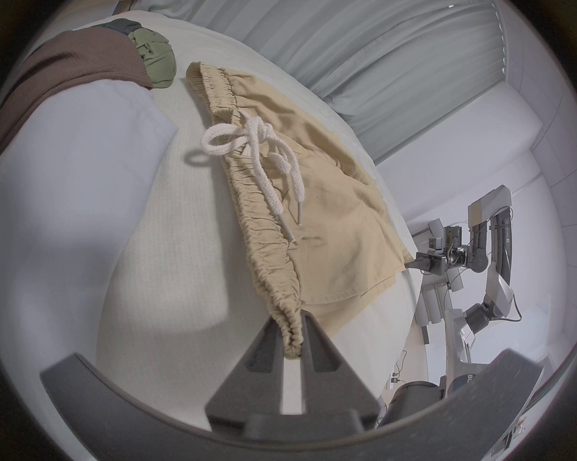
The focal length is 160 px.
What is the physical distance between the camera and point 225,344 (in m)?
0.07

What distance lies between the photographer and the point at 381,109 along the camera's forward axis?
3.711 feet

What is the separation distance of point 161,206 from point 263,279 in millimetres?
79

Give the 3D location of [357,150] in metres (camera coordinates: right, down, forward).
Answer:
(0.376, -0.435, 0.753)

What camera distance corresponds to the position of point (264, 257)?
0.09 metres

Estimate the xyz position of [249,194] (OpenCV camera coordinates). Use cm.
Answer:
(-2.6, -2.4, 10.1)

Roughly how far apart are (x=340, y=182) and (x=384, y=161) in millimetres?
2185

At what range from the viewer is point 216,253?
93 millimetres

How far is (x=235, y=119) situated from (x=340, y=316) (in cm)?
20.3

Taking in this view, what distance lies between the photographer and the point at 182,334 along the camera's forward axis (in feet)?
0.20

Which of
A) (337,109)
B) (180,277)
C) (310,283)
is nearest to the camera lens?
(180,277)

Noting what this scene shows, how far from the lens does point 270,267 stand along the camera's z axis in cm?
8.8

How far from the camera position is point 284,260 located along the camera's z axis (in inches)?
3.86

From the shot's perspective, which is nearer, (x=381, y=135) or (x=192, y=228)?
(x=192, y=228)

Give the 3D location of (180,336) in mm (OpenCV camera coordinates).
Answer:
(-55, 54, 60)

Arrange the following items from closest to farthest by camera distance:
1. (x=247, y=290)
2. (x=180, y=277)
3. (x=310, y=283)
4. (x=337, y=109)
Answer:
1. (x=180, y=277)
2. (x=247, y=290)
3. (x=310, y=283)
4. (x=337, y=109)

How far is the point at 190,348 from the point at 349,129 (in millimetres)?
1465

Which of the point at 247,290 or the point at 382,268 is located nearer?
the point at 247,290

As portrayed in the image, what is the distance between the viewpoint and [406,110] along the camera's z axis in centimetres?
111.2

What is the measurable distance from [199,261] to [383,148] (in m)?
2.23

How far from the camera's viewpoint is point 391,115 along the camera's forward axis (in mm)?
1190

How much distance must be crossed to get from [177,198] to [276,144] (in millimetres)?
86
